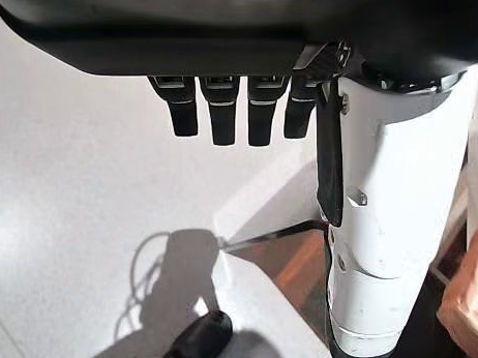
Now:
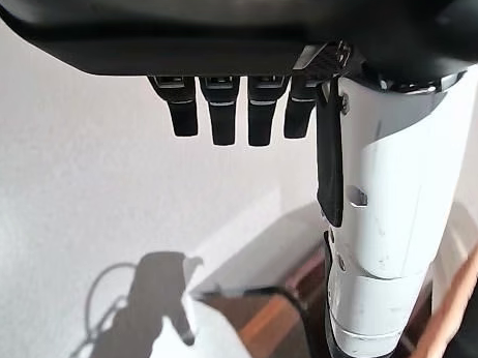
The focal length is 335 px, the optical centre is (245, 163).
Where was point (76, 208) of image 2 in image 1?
[102, 179]
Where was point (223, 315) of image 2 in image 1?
[257, 266]
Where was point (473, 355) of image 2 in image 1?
out of view
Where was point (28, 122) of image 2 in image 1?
[42, 102]
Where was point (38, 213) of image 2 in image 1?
[67, 188]
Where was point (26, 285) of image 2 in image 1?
[67, 255]
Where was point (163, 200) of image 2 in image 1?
[185, 162]
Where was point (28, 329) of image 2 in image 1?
[76, 295]
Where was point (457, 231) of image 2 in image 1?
out of view
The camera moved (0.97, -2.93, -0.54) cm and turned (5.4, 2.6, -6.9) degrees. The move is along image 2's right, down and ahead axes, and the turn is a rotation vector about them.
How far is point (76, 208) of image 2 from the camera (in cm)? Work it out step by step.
Same point in image 1: (102, 179)
Lens distortion: small
Without the rotation = (102, 179) rotated by (-5.4, -2.6, 6.9) degrees = (80, 193)
Shift in y = 193 − 208 = -15 px
Pixels from centre = 193 − 163 = 30 px
Depth = (focal length × move down − pixels from centre × move ahead) ÷ shift = (335 × (-2.93) − 30 × (-0.54)) ÷ (-15) = (-981.55 − (-16.2)) ÷ (-15) = -965.35 ÷ (-15) = 64.4 cm
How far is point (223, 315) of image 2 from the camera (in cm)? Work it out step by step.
Same point in image 1: (257, 266)
Lens distortion: small
Without the rotation = (257, 266) rotated by (-5.4, -2.6, 6.9) degrees = (227, 301)
Shift in y = 301 − 315 = -14 px
Pixels from centre = 301 − 163 = 138 px
Depth = (focal length × move down − pixels from centre × move ahead) ÷ shift = (335 × (-2.93) − 138 × (-0.54)) ÷ (-14) = (-981.55 − (-74.52)) ÷ (-14) = -907.03 ÷ (-14) = 64.8 cm
